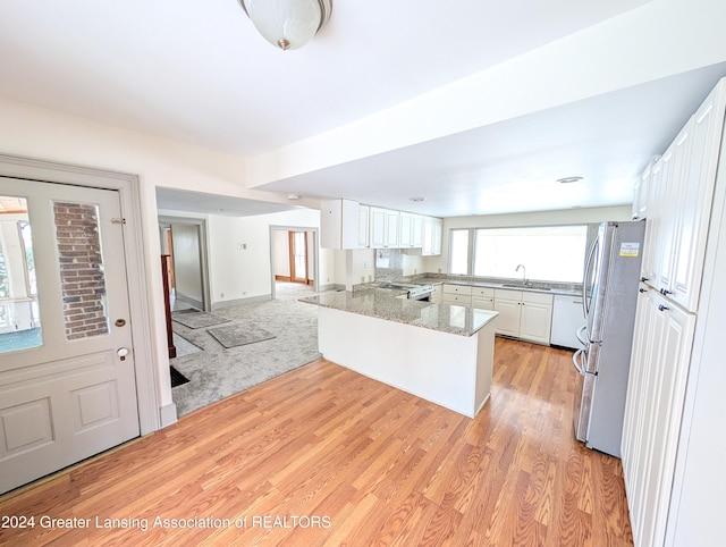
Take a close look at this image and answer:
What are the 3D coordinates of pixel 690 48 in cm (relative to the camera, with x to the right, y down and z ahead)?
(108, -74, 91)

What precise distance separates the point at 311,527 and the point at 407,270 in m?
4.51

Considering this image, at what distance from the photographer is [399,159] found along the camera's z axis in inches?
73.4

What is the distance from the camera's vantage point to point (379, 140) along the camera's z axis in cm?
171

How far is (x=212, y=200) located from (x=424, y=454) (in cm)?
367

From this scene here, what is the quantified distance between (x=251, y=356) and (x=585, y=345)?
3.67m

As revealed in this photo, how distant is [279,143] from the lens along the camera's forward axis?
7.52 feet

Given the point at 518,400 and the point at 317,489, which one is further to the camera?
the point at 518,400

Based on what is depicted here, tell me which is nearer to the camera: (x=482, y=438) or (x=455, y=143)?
(x=455, y=143)

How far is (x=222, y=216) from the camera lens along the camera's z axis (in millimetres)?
6160

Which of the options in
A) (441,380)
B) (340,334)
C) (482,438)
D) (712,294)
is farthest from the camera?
(340,334)

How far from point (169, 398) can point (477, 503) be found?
2.46 metres

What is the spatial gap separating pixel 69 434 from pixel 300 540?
178 centimetres

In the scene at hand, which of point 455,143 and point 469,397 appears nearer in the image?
point 455,143

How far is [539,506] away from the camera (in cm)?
163

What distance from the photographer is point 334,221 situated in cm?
365

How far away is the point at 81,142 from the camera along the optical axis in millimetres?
1859

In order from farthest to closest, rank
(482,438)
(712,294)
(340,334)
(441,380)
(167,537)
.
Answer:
(340,334) > (441,380) > (482,438) > (167,537) > (712,294)

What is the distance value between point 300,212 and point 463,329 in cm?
615

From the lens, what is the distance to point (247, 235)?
6730mm

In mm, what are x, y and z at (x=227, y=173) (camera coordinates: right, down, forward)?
(-1285, -952, 2604)

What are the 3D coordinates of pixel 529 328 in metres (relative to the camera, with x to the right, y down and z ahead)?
(2.59, 0.86, 4.29)

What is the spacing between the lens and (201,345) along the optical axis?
413 centimetres
